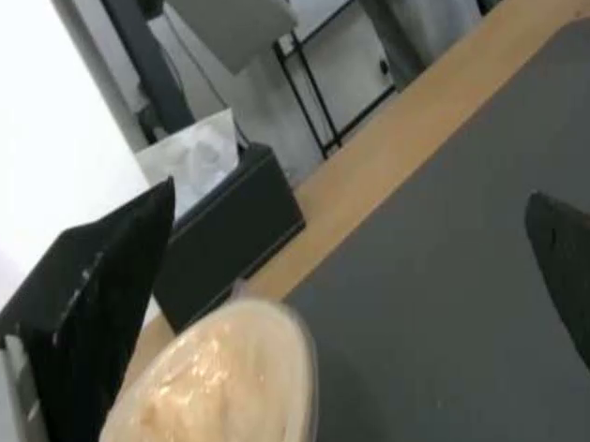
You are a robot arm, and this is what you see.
> the camera and the surface at [331, 320] less than 0.2 metres apart? Format: JSON
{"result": false}
> Depth of the surface at [16, 104] from the viewer? [metres] Format: JSON
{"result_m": 0.697}
> the depth at the surface at [441, 272]? [metres] Format: JSON
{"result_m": 0.361}
> More than 0.5 metres between the camera and the bowl at pixel [216, 420]? Format: JSON
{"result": false}
> the camera and the surface at [428, 440] less than 0.1 metres apart? Format: JSON
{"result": false}
> What's the depth to the surface at [61, 295]? [metres] Format: JSON
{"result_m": 0.086}
> What distance is the surface at [543, 411] from the camera at? [metres] Format: JSON
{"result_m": 0.228}
> What's the spatial distance between the surface at [428, 440] and the surface at [331, 320]? [metres] Format: JSON
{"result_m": 0.156}
